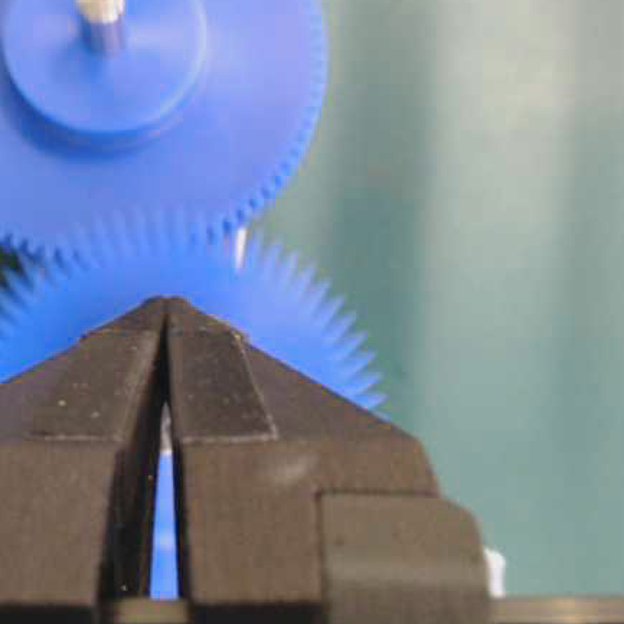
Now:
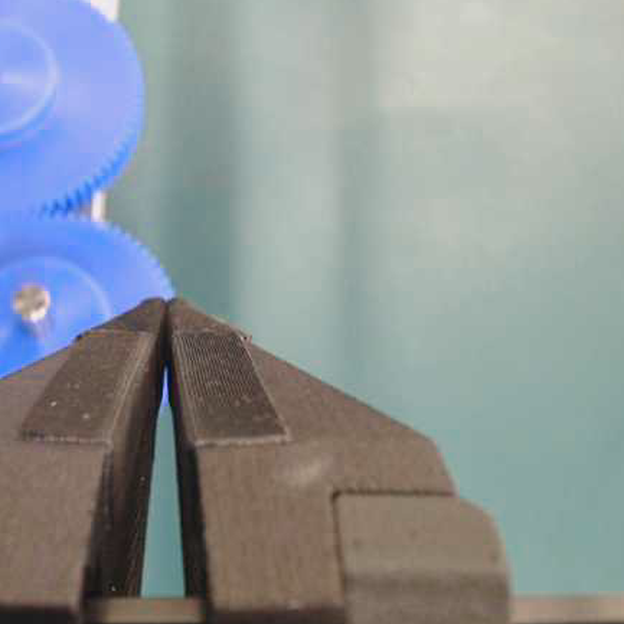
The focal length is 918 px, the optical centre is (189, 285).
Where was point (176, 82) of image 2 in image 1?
[355, 35]
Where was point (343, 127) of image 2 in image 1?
[584, 119]
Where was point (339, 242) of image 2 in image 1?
[567, 290]
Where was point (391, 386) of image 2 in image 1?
out of view
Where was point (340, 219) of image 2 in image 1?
[571, 256]
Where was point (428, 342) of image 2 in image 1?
out of view
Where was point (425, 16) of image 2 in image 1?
out of view
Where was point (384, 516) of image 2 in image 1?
on the gripper
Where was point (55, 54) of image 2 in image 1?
[206, 4]
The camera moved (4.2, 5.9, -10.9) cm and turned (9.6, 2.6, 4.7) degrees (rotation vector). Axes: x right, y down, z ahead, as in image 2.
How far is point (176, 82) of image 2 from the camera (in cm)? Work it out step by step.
Same point in image 1: (355, 35)
Lens distortion: small
Without the rotation = (355, 35) rotated by (-9.6, -2.6, -4.7) degrees = (294, 185)
Shift in x = 294 - 176 = 118 px
Pixels from centre = 294 - 189 = 105 px
Depth = (focal length × move right - pixels from centre × move ahead) / shift = (918 × 4.2 - 105 × (-10.9)) / 118 = (3855.6 - (-1144.5)) / 118 = 5000.1 / 118 = 42.4 cm
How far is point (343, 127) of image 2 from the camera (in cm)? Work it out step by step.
Same point in image 1: (584, 119)
Lens distortion: small
Without the rotation = (584, 119) rotated by (-9.6, -2.6, -4.7) degrees = (521, 247)
Shift in x = 521 - 343 = 178 px
Pixels from centre = 521 - 189 = 332 px
Depth = (focal length × move right - pixels from centre × move ahead) / shift = (918 × 4.2 - 332 × (-10.9)) / 178 = (3855.6 - (-3618.8)) / 178 = 7474.4 / 178 = 42.0 cm
